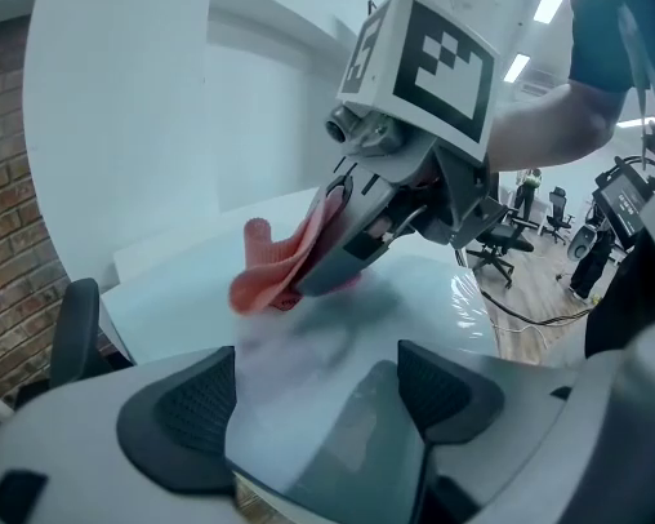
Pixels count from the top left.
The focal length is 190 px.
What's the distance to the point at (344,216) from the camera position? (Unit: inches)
It's 4.8 inches away.
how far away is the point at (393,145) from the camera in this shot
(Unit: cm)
I'd say 10.0 centimeters.
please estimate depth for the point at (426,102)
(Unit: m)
It's about 0.073 meters away.
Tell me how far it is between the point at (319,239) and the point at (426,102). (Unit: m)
I get 0.101 meters.
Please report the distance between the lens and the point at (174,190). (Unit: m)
It's about 0.383 meters away.
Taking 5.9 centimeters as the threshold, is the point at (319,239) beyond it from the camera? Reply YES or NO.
YES.
